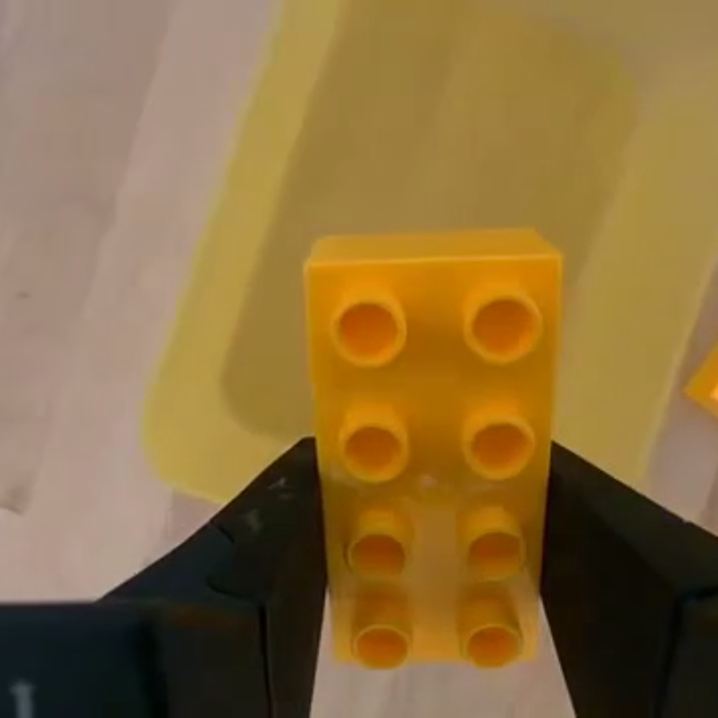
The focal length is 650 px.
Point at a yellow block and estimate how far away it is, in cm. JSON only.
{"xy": [431, 306], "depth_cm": 7.5}
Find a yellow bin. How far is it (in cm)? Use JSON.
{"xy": [555, 116], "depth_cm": 22.0}
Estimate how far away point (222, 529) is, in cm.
7.3
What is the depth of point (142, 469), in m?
0.219
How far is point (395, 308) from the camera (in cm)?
7.3
